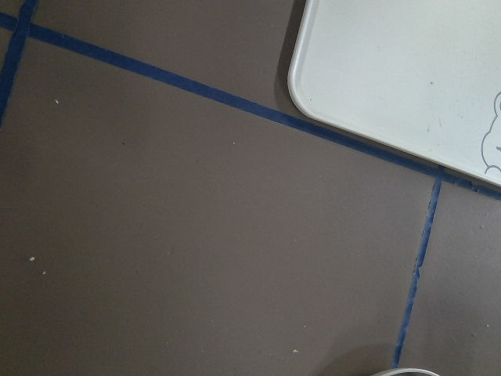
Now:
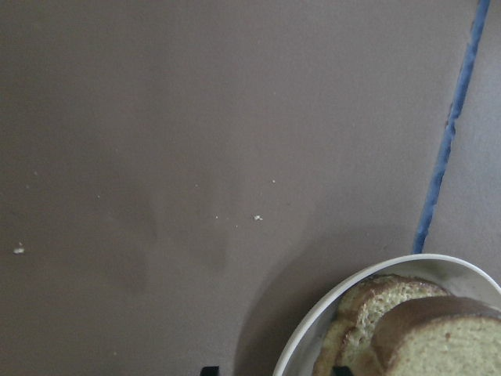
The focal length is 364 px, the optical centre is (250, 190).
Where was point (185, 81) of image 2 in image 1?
[251, 273]
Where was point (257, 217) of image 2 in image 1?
[294, 350]
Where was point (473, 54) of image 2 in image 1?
[431, 222]
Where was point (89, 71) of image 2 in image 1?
[196, 276]
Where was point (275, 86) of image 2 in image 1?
[305, 266]
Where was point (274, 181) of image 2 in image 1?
[304, 326]
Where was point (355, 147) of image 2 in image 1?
[355, 296]
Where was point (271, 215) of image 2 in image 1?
[303, 348]
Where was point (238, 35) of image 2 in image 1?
[282, 239]
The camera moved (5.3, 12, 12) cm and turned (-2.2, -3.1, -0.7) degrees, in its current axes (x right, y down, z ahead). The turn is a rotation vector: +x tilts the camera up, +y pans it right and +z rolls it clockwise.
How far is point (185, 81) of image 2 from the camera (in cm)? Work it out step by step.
Match in image 1: (251, 273)
Lens distortion: small
Corrected for the turn = (251, 273) rotated by (2.2, 3.1, 0.7) degrees = (270, 259)
Parallax in y = 259 - 81 = 178 px
Pixels from centre = 259 - 190 = 69 px
Depth = (focal length × move down - pixels from centre × move ahead) / parallax = (364 × 12 - 69 × 12) / 178 = (4368 - 828) / 178 = 3540 / 178 = 19.9 cm
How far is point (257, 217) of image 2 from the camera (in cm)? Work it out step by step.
Match in image 1: (294, 350)
Lens distortion: small
Corrected for the turn = (294, 350) rotated by (2.2, 3.1, 0.7) degrees = (311, 335)
Parallax in y = 335 - 217 = 118 px
Pixels from centre = 335 - 190 = 145 px
Depth = (focal length × move down - pixels from centre × move ahead) / parallax = (364 × 12 - 145 × 12) / 118 = (4368 - 1740) / 118 = 2628 / 118 = 22.3 cm
